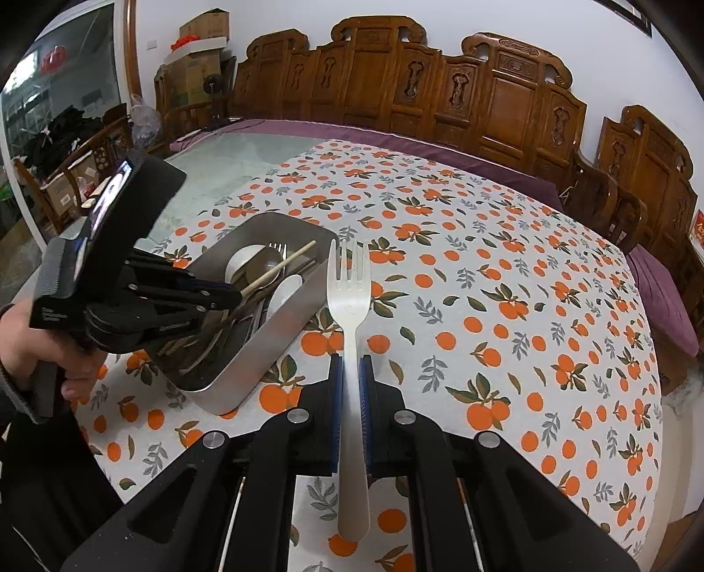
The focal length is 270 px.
Question: In terms of depth, which comes first from the camera: the point at (204, 384) or the carved wooden chairs near (440, 88)? Answer in JSON.
Answer: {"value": "point at (204, 384)"}

Question: In terms of depth, which comes first from the camera: the point at (227, 377) or the point at (396, 463)? Answer in JSON.
Answer: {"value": "point at (396, 463)"}

Question: In terms of depth, which comes first from the camera: the point at (534, 331) or the point at (445, 254)? Answer in JSON.
Answer: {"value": "point at (534, 331)"}

Question: In terms of depth, which comes first from the camera: the point at (568, 267) or the point at (347, 380)? Answer in JSON.
Answer: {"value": "point at (347, 380)"}

